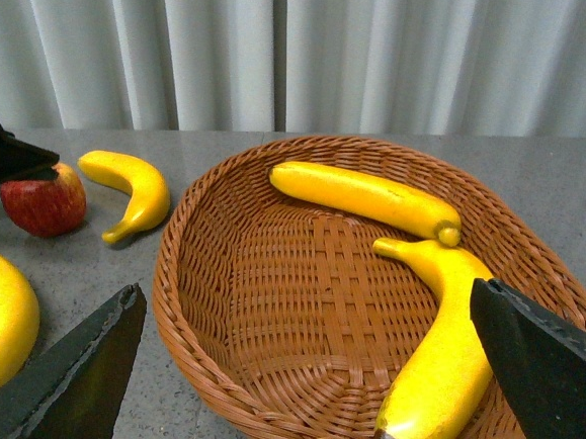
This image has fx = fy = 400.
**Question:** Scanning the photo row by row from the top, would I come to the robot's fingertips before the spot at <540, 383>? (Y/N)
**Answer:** Y.

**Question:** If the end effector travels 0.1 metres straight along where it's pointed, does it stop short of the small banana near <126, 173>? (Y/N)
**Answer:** Y

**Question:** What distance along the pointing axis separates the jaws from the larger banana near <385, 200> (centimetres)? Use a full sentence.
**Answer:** Moving straight along its axis, the tool tip reaches the level of the larger banana near <385, 200> after 24 centimetres.

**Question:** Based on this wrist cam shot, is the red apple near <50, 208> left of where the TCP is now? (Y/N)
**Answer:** Y

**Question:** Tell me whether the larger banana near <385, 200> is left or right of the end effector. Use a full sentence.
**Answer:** The larger banana near <385, 200> is positioned to the gripper's right.

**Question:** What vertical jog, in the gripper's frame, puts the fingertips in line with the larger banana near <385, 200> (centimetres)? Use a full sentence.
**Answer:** The gripper's vertical error to the larger banana near <385, 200>, expressed in its own frame, is 11 centimetres down.

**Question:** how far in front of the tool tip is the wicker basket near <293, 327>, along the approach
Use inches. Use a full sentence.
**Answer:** Measured along the approach axis, the fingertips are short of the wicker basket near <293, 327> by 5 inches.

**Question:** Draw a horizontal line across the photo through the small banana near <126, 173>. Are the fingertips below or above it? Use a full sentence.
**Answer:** The fingertips appear below the small banana near <126, 173> in the photo.

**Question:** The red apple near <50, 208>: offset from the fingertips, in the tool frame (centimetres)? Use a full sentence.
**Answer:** Measured from the fingertips in the gripper's frame, the red apple near <50, 208> lies 20 centimetres left, 12 centimetres down and 24 centimetres forward.

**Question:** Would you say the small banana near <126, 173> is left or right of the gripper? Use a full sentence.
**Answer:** For alignment with the small banana near <126, 173>, the direction of travel is left.

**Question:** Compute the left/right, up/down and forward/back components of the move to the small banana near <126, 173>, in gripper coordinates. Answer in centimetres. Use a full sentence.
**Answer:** Using the gripper's own axes, the move from the fingertips to the small banana near <126, 173> is 16 centimetres left, 13 centimetres down and 32 centimetres forward.

